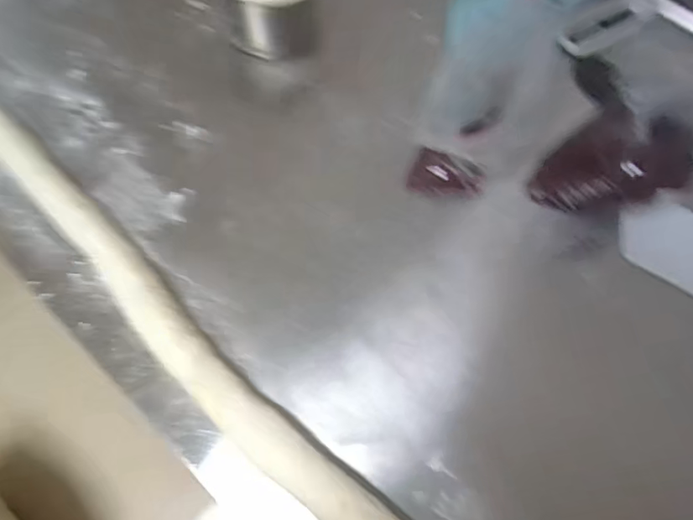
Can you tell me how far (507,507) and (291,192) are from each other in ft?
1.659

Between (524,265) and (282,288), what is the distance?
372 mm

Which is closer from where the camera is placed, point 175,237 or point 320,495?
point 320,495

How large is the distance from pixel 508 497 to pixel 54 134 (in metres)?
0.787

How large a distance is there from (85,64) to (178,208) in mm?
312

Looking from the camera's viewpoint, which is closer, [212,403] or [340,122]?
[212,403]

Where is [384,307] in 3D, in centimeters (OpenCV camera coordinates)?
(5.2, 6.5, 67.7)

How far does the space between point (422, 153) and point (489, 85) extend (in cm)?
13.4

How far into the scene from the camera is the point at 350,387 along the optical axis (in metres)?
0.625

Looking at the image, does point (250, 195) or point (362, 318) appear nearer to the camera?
point (362, 318)

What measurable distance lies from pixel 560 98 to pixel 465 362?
38.3cm

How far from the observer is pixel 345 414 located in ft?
2.002

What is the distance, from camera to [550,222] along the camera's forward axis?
0.727 metres

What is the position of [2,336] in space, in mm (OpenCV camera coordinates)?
(-958, 214, 1379)

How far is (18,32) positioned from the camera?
0.816 m

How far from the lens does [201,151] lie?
0.759 m

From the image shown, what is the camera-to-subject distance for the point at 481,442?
59.0 centimetres

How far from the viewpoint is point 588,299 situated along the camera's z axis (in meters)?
0.745

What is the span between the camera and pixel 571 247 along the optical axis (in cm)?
72.5

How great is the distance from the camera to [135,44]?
79.0 cm

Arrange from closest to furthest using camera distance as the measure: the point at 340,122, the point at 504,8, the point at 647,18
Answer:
the point at 504,8 → the point at 340,122 → the point at 647,18

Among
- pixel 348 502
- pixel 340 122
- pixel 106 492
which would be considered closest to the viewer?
pixel 348 502

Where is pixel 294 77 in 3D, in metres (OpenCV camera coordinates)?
(-0.088, -0.307, 0.834)
